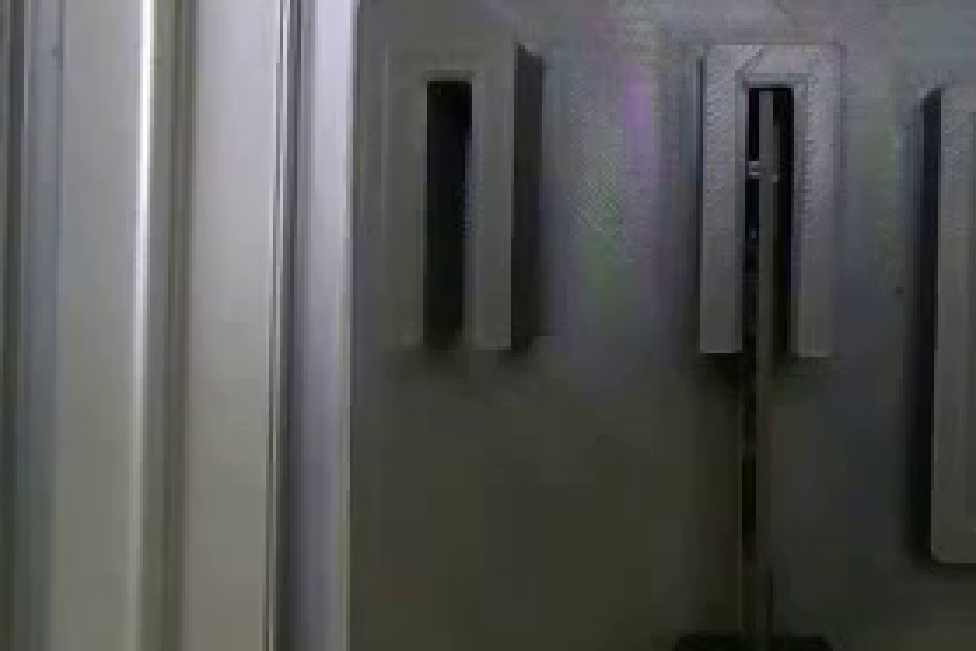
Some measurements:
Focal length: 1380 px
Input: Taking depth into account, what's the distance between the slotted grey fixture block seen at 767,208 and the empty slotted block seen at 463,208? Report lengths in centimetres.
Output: 3.5
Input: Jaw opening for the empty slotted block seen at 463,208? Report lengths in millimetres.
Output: 17
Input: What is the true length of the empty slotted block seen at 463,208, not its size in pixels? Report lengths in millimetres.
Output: 33
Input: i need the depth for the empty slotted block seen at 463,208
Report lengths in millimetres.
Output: 158
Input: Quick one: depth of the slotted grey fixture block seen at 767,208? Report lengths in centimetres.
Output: 15.4
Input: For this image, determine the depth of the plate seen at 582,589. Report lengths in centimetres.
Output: 17.6
